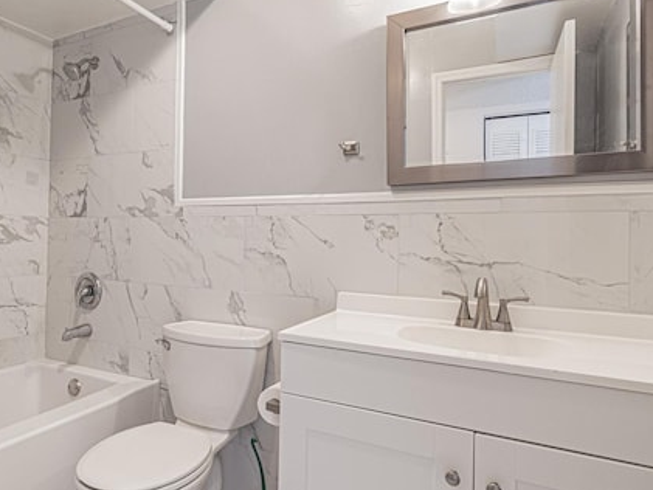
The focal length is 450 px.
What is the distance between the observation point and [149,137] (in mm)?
1980

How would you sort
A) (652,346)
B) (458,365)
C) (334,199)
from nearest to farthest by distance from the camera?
(458,365)
(652,346)
(334,199)

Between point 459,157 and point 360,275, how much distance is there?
0.50 m

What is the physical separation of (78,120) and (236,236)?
3.69 ft

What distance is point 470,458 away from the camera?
1045 millimetres

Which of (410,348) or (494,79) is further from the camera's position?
(494,79)

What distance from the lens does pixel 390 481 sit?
1115 millimetres

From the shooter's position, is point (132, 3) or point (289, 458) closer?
point (289, 458)

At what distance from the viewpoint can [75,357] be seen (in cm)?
211

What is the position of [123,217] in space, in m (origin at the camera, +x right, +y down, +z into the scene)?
(-0.96, -0.13, 2.02)

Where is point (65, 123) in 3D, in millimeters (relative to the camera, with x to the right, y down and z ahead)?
(-1346, -629, 2180)

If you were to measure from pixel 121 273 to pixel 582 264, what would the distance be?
1794mm

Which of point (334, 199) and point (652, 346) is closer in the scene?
point (652, 346)

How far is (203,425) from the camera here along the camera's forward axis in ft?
5.29

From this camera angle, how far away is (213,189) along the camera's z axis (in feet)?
6.11

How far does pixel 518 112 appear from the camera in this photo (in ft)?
4.82

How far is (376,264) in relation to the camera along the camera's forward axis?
5.28 ft

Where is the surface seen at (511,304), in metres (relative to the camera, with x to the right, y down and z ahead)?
(0.55, 0.19, 1.47)

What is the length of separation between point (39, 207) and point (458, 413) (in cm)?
219

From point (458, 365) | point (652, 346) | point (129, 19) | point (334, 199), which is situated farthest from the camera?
point (129, 19)

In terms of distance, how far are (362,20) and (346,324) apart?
3.53 feet

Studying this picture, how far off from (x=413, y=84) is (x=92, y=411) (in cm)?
166

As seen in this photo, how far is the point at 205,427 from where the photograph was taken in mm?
1616
